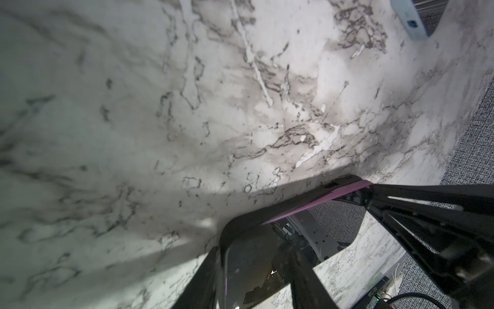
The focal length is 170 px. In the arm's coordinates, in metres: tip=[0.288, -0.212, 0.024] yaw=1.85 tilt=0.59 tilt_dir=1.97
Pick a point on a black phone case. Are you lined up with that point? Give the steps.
Black phone case: at (267, 211)
Where the gripper would land: (246, 250)
Gap right in the image ≈ 0.021 m
Gap up in the image ≈ 0.012 m
Image right, in the arm's axes = (cos(yaw), sin(yaw)) = (cos(1.85), sin(1.85)) = (-0.276, 0.961)
Image up, in the arm's axes = (-sin(yaw), cos(yaw)) = (-0.961, -0.276)
Move = gap right * image right + gap up * image up = 0.021 * (-0.276, 0.961) + 0.012 * (-0.961, -0.276) = (-0.017, 0.017) m
New position = tip + move = (0.288, -0.212) + (-0.017, 0.017) = (0.271, -0.195) m
Length of the move = sqrt((-0.017)^2 + 0.017^2) = 0.024 m
Lined up (within 0.02 m)? 0.024 >= 0.02, so no
